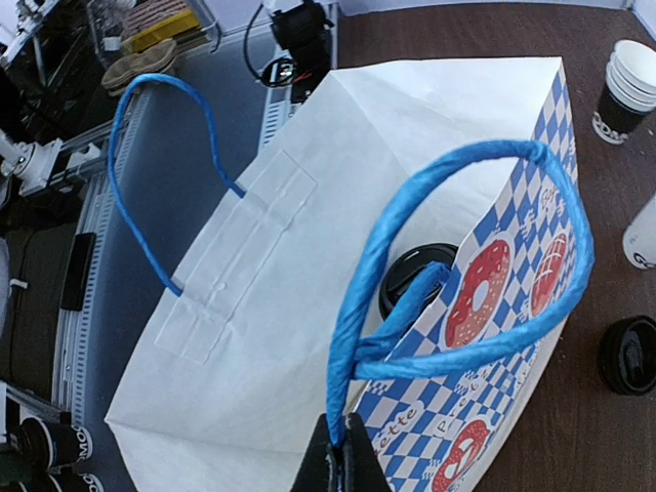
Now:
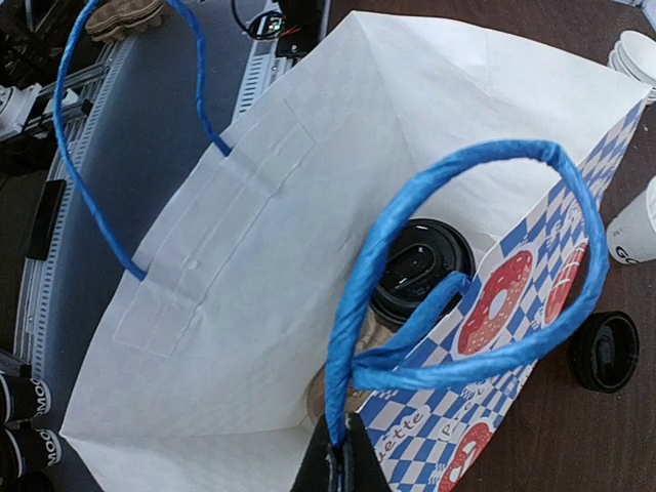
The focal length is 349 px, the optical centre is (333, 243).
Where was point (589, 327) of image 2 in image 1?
[614, 333]
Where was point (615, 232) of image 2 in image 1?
[631, 239]
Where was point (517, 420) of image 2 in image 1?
[553, 432]
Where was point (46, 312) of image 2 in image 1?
[84, 360]
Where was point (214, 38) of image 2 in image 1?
[229, 88]
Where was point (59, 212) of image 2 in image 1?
[92, 264]
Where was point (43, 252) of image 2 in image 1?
[78, 303]
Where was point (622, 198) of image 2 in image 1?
[635, 204]
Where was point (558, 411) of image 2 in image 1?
[592, 419]
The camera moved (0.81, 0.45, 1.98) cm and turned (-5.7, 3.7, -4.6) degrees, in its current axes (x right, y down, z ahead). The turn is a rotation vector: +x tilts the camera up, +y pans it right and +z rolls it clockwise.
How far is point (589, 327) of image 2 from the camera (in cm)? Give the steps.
In image 1: (614, 333)
Lens distortion: too large to triangulate
Depth by eye ~ 29.1 cm
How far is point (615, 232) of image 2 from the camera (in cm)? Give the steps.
In image 1: (631, 239)
Lens distortion: too large to triangulate
Depth by eye ~ 32.6 cm
